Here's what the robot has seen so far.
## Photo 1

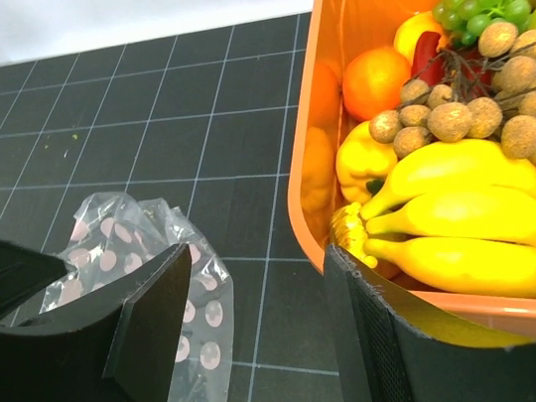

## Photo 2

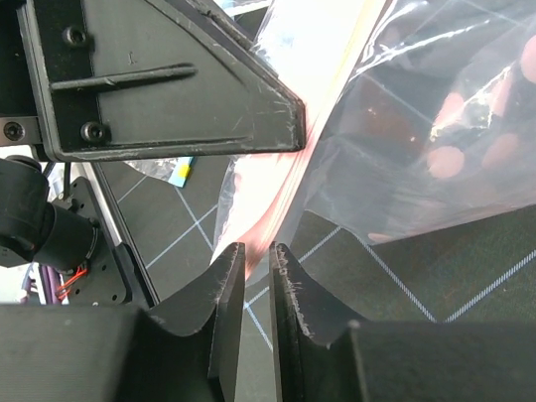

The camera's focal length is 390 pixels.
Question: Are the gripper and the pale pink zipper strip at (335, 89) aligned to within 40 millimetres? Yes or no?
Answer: no

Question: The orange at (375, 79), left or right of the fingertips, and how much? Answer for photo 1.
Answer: 110 millimetres to the right

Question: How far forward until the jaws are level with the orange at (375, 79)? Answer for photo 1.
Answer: about 252 millimetres

